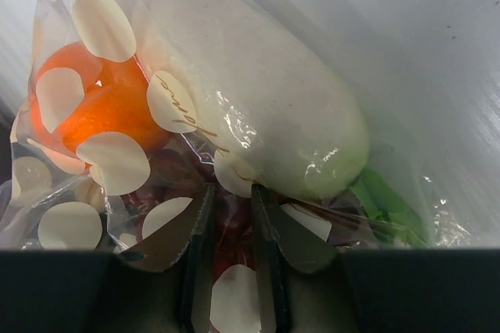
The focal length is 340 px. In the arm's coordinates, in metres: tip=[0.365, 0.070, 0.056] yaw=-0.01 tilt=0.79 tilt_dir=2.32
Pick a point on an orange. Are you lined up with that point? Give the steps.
Orange: pixel (114, 105)
Spot straight below the gripper: (233, 193)
Offset right in the image ≈ -0.044 m
Offset up in the image ≈ 0.038 m
Image right, in the arm's axes = (cos(yaw), sin(yaw)) = (cos(-0.01), sin(-0.01)) = (1.000, -0.010)
Image up, in the arm's axes = (-sin(yaw), cos(yaw)) = (0.010, 1.000)
Move = offset right * image right + offset up * image up = -0.044 * (1.000, -0.010) + 0.038 * (0.010, 1.000) = (-0.044, 0.038) m
New position = tip + move = (0.365, 0.070) + (-0.044, 0.038) = (0.321, 0.108) m
Length of the move = sqrt((-0.044)^2 + 0.038^2) = 0.058 m
Lined up (within 0.02 m)? 0.058 >= 0.02, so no
